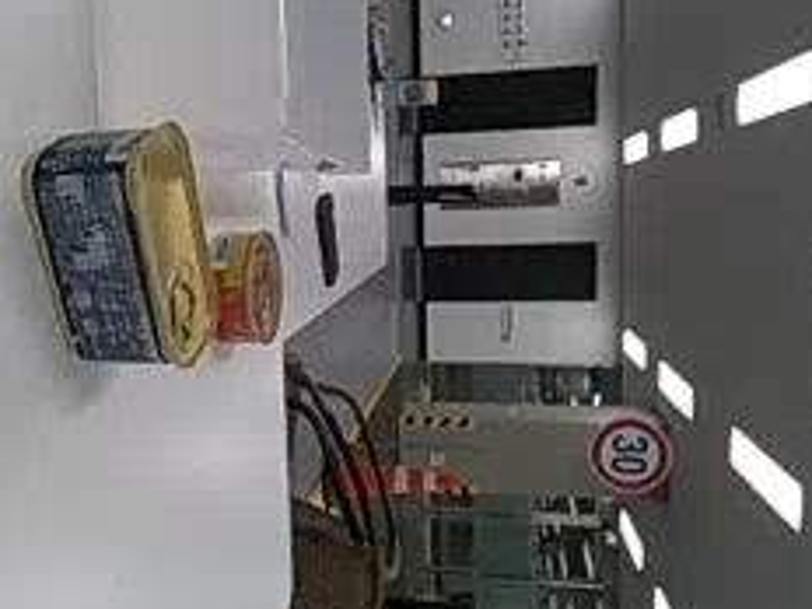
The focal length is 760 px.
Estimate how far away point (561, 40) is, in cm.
769.0
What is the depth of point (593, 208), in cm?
787.9
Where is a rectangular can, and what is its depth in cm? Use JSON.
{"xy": [113, 204], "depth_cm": 30.3}
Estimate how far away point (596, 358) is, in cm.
813.2
